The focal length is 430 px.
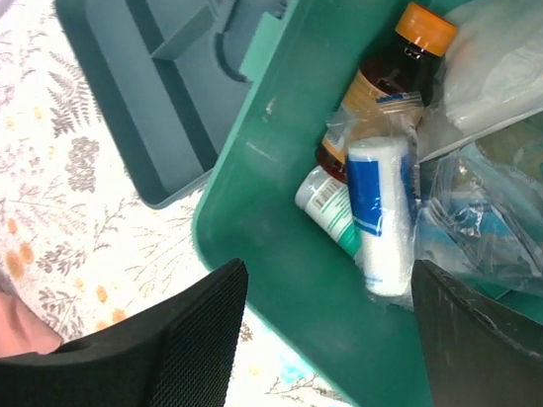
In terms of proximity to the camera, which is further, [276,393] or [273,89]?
[276,393]

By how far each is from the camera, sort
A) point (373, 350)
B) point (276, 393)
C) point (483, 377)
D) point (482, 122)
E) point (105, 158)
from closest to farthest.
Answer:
point (483, 377)
point (482, 122)
point (373, 350)
point (276, 393)
point (105, 158)

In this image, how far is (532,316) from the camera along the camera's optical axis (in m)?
0.169

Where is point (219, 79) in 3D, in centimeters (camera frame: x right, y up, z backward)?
(-4.0, 9.8, -34.9)

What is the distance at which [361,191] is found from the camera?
0.705 feet

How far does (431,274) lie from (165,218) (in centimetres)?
33.2

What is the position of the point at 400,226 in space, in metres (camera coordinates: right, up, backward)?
(0.066, -0.012, -0.211)

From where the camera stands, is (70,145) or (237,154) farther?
(70,145)

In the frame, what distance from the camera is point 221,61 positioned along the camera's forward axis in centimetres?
20.6

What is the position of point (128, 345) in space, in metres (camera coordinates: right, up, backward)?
(-0.025, -0.025, -0.078)

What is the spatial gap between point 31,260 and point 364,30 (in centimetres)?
52.5

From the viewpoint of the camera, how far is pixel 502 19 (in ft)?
0.634

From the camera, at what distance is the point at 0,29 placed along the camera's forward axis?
0.512 meters

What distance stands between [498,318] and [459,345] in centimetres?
1.1

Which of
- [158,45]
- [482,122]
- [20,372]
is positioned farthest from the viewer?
[158,45]

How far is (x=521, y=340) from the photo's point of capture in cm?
7.2

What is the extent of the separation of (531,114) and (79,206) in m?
0.454

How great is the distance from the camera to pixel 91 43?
0.418 metres

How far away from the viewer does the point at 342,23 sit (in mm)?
193

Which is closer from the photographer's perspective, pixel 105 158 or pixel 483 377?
pixel 483 377

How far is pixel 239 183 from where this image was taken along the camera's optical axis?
0.730 ft

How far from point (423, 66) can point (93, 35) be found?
328mm

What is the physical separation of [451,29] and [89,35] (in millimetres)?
338
